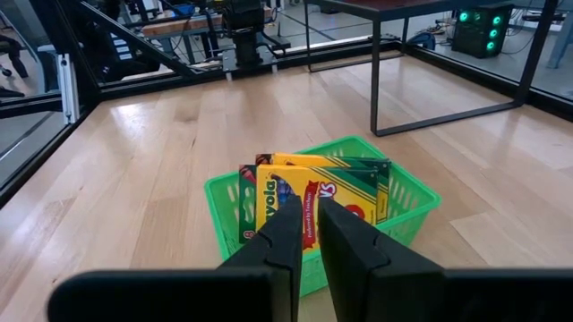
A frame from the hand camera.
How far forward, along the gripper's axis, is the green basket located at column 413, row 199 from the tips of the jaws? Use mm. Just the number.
100
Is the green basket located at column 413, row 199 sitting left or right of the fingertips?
right
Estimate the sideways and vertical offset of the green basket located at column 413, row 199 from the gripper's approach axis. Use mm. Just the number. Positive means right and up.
(86, -50)
